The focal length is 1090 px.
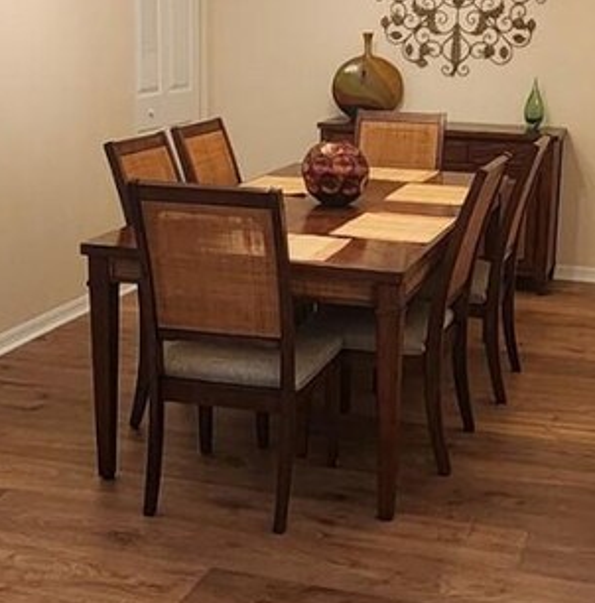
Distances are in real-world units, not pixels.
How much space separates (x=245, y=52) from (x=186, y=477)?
3222 millimetres

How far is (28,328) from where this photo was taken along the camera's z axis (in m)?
4.59

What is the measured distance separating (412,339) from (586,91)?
8.75 ft

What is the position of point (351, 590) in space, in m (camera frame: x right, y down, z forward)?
(0.13, 0.69, 2.65)

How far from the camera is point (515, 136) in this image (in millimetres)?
5060

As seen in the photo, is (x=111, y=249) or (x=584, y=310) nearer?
(x=111, y=249)

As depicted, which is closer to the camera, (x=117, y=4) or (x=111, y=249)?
(x=111, y=249)

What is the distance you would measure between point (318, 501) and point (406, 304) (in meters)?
0.61

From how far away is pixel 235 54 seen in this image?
5901 mm

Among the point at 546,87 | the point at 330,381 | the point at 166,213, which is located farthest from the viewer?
the point at 546,87

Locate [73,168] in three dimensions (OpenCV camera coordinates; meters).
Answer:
(-0.98, -0.59, 4.81)

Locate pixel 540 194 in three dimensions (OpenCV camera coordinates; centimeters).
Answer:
(117, -52, 515)

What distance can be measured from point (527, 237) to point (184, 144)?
79.3 inches

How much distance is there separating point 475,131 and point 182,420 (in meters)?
2.26

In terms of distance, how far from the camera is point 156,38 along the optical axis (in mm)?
5446

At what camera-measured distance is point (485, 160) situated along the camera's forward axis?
5.14 m

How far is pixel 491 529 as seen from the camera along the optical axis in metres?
2.94

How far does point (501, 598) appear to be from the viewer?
8.56 feet

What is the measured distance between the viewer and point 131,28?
5146 millimetres

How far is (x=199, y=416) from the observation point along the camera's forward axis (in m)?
3.43

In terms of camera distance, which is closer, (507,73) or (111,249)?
(111,249)

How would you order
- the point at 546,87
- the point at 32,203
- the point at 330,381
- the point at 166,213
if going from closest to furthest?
the point at 166,213, the point at 330,381, the point at 32,203, the point at 546,87

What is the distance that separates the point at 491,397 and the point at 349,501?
0.97 m
